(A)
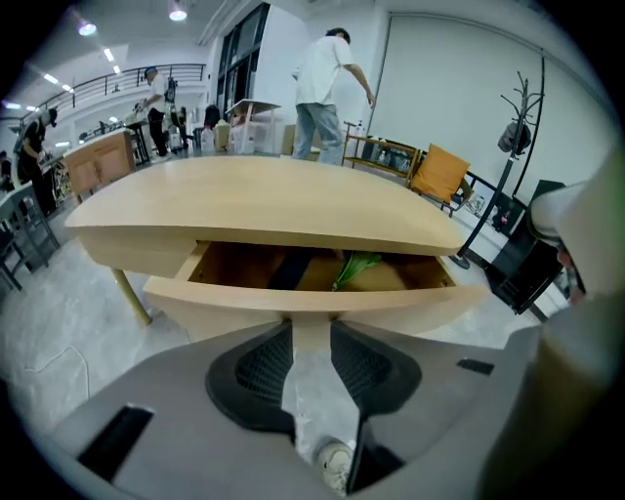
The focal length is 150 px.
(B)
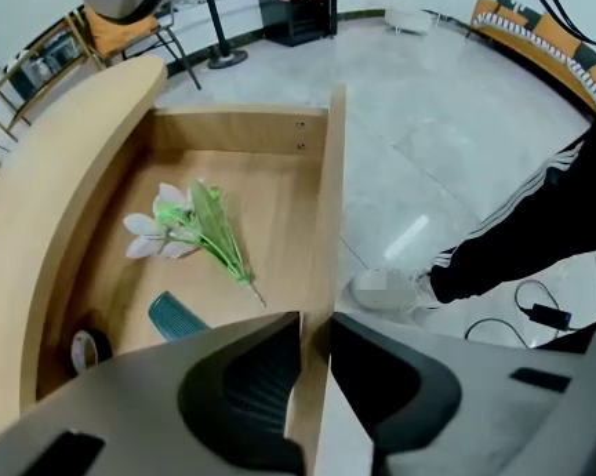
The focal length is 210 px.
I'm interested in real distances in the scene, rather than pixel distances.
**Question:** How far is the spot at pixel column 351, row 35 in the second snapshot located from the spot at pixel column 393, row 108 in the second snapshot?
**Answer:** 113.7 centimeters.

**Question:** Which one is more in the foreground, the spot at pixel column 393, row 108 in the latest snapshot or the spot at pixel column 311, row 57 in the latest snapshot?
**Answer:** The spot at pixel column 393, row 108 in the latest snapshot.

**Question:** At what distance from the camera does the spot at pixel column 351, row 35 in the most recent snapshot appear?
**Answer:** 120.0 centimeters.

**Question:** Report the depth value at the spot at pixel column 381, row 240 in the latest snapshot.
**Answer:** 56.0 centimeters.

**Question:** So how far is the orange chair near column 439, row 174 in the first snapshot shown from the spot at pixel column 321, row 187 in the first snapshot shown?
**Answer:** 135.9 centimeters.

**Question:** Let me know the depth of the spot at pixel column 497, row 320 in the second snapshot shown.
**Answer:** 42.5 centimeters.

